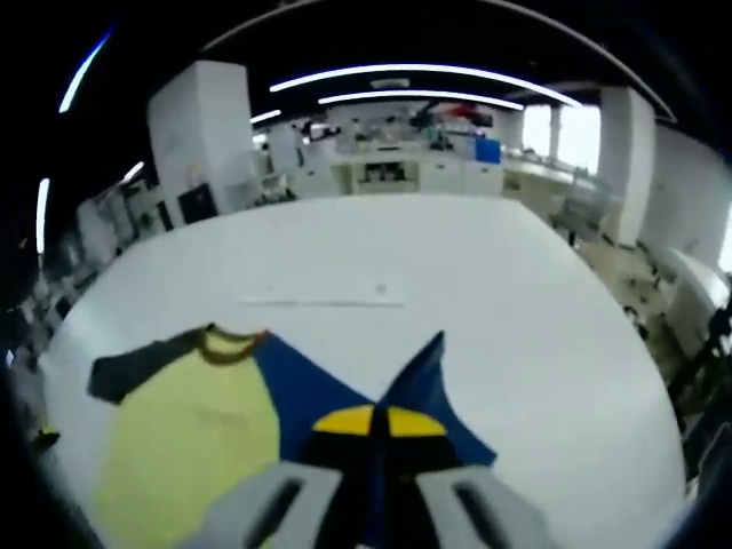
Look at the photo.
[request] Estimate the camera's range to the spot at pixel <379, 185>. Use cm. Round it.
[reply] 414 cm.
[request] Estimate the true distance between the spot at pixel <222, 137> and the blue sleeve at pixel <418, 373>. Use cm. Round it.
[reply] 311 cm.
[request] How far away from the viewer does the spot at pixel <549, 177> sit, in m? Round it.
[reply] 1.73 m.
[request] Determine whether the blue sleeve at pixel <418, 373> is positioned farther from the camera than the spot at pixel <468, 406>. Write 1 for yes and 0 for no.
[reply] 0
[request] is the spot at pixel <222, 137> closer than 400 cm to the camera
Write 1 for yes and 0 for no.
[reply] 1
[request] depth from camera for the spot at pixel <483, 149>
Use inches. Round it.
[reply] 73 in.
